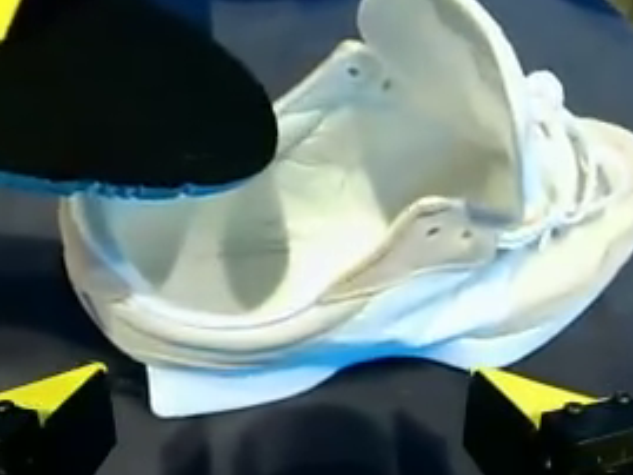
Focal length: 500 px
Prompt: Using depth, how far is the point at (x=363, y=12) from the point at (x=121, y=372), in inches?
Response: Approx. 7.7 in.

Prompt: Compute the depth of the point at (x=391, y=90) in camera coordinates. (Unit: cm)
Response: Approx. 18.1 cm.

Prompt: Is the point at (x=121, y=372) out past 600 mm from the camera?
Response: No.

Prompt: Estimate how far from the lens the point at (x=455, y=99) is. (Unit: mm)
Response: Approx. 168 mm.

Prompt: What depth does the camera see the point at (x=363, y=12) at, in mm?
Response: Approx. 146 mm.

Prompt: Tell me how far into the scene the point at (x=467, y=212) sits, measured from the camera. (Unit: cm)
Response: Approx. 14.4 cm.

